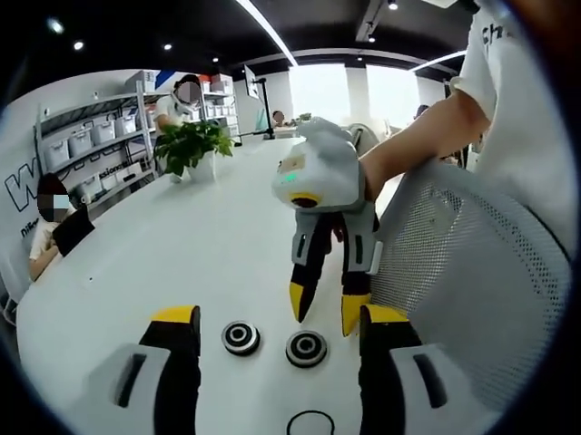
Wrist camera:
- Calculate the distance from pixel x=346, y=295 to pixel x=449, y=181. I need it in cm.
- 18.1 cm
- Calculate the distance from pixel x=307, y=298 to pixel x=328, y=354. I need it in cm.
- 7.1 cm
- Calculate the distance from pixel x=232, y=95 to pixel x=199, y=147. I need it in cm.
- 451.3 cm
- quick check: pixel x=449, y=181 or pixel x=232, y=95 closer to cam?
- Pixel x=449, y=181
